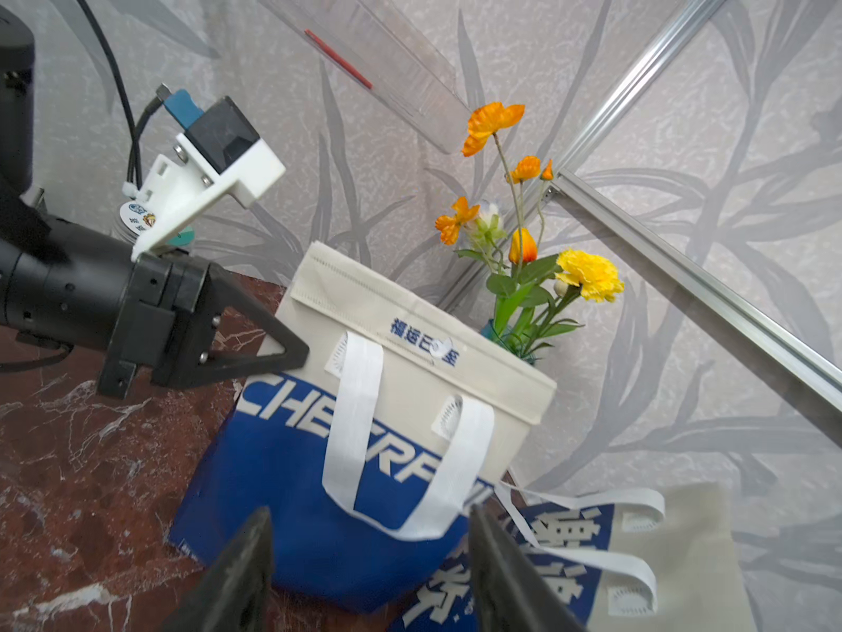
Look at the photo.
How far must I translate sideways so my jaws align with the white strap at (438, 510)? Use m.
right by 0.048

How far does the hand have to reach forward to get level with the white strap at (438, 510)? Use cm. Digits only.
10.6

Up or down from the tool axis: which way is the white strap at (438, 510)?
down

